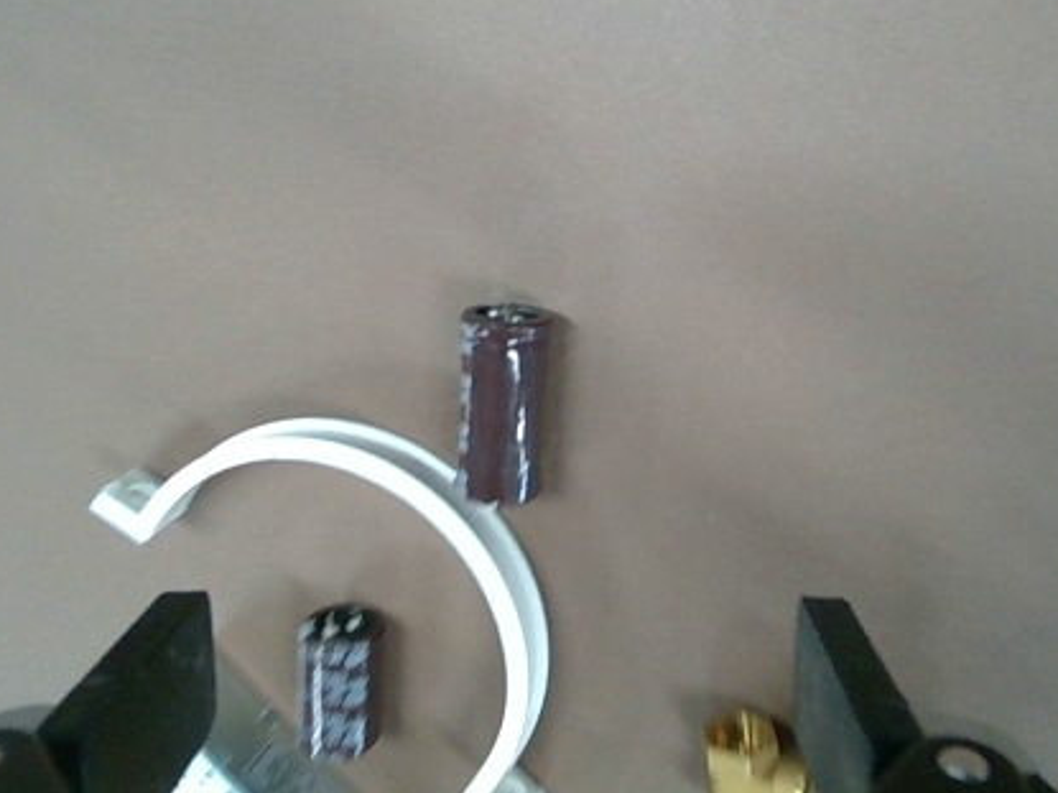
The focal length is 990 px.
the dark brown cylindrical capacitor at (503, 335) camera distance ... 31.1 cm
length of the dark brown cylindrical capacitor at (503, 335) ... 6.4 cm
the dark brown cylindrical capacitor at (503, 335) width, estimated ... 2.6 cm
